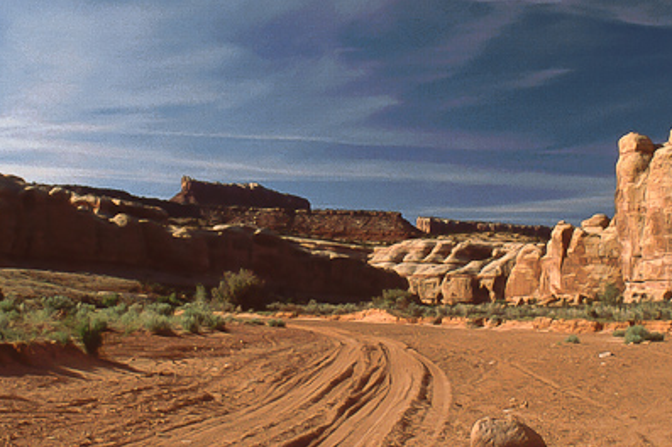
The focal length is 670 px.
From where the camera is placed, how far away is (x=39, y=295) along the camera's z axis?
36.8 m

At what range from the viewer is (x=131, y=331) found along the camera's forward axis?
1951 cm

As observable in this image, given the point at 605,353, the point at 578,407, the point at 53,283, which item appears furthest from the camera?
the point at 53,283

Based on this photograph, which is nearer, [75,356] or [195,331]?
[75,356]

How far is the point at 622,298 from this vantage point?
48637 mm

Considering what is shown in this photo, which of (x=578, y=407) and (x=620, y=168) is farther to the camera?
(x=620, y=168)

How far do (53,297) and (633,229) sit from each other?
40917 mm

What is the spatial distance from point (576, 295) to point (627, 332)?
3661cm

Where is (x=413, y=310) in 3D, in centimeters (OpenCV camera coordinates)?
(473, 535, 4138)

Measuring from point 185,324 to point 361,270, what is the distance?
4904 centimetres

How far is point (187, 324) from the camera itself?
22715 millimetres

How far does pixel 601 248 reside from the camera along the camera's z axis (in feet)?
189

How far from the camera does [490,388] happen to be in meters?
11.0

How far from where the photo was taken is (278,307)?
162 feet

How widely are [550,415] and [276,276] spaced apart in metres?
57.7

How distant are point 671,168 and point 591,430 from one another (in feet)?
148

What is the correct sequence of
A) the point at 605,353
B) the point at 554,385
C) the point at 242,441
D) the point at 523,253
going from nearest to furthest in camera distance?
the point at 242,441, the point at 554,385, the point at 605,353, the point at 523,253

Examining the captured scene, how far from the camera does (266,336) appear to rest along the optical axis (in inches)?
901

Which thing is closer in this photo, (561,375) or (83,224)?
(561,375)

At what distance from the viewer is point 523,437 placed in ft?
20.3

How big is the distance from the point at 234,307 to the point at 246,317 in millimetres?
10580

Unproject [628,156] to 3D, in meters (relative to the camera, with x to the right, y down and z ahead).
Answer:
(23.04, -5.25, 53.44)

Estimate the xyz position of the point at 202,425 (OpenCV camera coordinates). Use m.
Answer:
(-1.45, 2.19, 7.28)
